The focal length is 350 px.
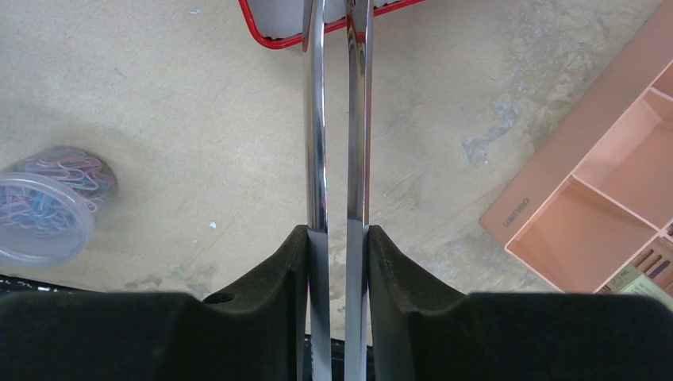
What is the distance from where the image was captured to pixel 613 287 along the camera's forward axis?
34.4cm

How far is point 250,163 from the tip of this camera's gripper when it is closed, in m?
0.135

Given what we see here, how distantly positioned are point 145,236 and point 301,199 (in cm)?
12.5

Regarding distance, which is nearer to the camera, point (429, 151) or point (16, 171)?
point (16, 171)

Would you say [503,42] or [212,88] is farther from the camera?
[503,42]

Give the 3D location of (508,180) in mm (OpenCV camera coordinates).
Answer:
(155, -15, 321)

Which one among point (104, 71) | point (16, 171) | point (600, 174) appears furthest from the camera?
point (600, 174)

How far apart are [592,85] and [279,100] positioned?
26.2 cm

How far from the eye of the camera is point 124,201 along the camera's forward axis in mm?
252

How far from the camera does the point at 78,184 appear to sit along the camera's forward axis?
20.9 centimetres

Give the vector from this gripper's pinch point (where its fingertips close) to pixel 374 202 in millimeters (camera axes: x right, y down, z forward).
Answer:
(29, -9, 151)

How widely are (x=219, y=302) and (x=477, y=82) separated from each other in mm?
259

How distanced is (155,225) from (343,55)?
0.192 meters

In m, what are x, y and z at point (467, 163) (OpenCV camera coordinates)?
(0.109, -0.028, 0.302)

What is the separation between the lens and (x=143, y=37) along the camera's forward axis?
205 mm

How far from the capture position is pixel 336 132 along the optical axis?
0.859 feet

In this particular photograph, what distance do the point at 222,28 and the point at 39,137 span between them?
13.8 cm

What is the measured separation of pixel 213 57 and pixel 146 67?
4.1cm

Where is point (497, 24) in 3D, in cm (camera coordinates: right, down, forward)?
(11.2, -12.5, 24.7)

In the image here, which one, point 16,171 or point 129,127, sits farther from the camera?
point 129,127

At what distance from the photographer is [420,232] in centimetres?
32.8

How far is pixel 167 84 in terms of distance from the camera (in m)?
0.221

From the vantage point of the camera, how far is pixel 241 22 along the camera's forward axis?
0.213 m

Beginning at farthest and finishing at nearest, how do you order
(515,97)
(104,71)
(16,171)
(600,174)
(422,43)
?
(600,174) → (515,97) → (422,43) → (104,71) → (16,171)

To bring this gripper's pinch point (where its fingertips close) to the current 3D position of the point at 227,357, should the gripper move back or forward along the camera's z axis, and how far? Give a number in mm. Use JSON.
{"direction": "back", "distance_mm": 101}

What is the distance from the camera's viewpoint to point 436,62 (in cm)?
25.2

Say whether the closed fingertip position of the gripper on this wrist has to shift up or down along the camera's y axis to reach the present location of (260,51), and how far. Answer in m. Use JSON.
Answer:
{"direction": "up", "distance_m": 0.109}
